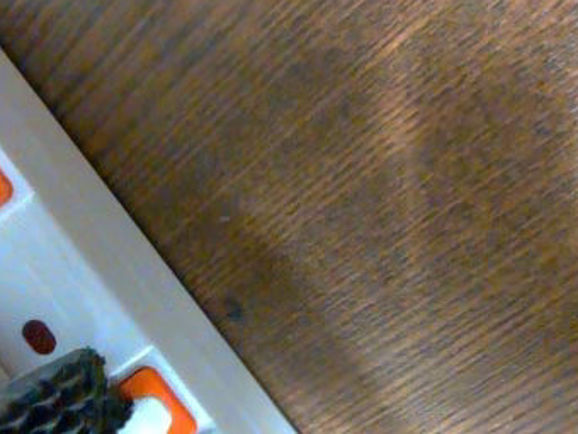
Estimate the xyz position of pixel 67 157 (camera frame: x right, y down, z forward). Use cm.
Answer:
(-4.4, -1.2, 11.8)

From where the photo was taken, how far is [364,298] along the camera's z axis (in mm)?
110

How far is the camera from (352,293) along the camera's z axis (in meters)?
0.110

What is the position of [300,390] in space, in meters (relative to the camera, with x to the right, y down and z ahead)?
(0.003, 0.037, 0.121)

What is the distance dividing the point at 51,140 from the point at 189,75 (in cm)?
3.1

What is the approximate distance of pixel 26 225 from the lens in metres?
0.106

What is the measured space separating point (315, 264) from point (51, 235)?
4.8cm

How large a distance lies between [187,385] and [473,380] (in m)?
0.054

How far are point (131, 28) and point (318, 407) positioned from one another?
8.7 cm

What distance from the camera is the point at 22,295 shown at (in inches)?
4.24

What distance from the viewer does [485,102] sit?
9.2cm

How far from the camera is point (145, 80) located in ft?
0.378

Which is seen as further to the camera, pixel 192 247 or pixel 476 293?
pixel 192 247

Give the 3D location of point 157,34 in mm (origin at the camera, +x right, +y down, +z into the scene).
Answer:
(-25, -36, 112)

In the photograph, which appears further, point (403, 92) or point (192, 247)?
point (192, 247)

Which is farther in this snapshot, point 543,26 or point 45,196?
point 45,196

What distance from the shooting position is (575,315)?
95 mm

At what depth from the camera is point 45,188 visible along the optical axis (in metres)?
0.109

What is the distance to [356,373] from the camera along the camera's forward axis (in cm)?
11.5

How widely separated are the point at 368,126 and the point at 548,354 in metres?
0.054
